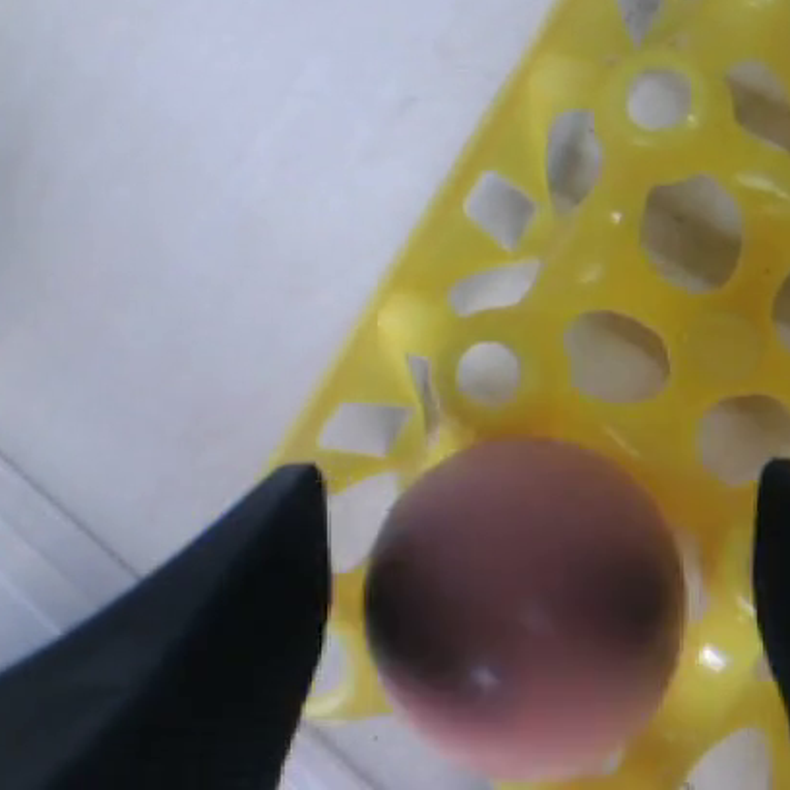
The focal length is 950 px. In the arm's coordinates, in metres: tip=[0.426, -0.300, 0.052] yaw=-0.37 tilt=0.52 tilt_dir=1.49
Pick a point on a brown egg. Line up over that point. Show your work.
Brown egg: pixel (525, 577)
Going straight down, the gripper lands at: (542, 536)
Gap right in the image ~ 0.000 m
Gap up in the image ~ -0.004 m
Image right, in the arm's axes = (cos(yaw), sin(yaw)) = (cos(-0.37), sin(-0.37)) = (0.932, -0.362)
Image up, in the arm's axes = (-sin(yaw), cos(yaw)) = (0.362, 0.932)
Move = gap right * image right + gap up * image up = 0.000 * (0.932, -0.362) + (-0.004) * (0.362, 0.932) = (-0.001, -0.004) m
Target = tip + move = (0.426, -0.300) + (-0.001, -0.004) = (0.425, -0.304) m
Distance to move = sqrt((-0.001)**2 + (-0.004)**2) = 0.004 m
Lined up before moving (within 0.02 m)? 0.004 < 0.02, so yes
